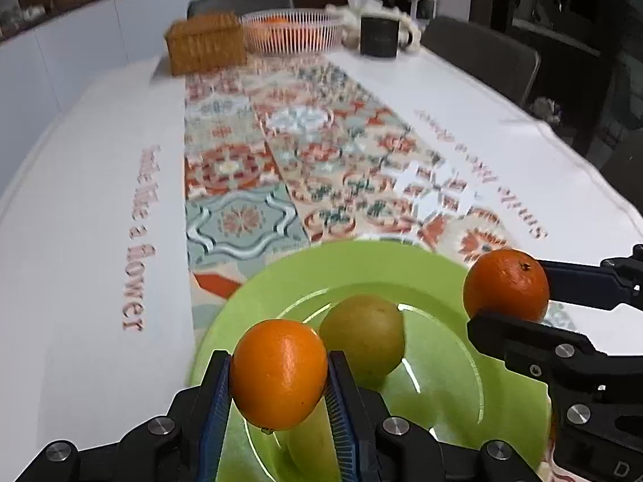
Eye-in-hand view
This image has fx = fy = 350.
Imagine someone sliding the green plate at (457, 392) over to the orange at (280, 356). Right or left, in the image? left
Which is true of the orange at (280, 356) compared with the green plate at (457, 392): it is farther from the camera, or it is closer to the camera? closer
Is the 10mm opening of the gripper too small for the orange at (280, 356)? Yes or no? Yes
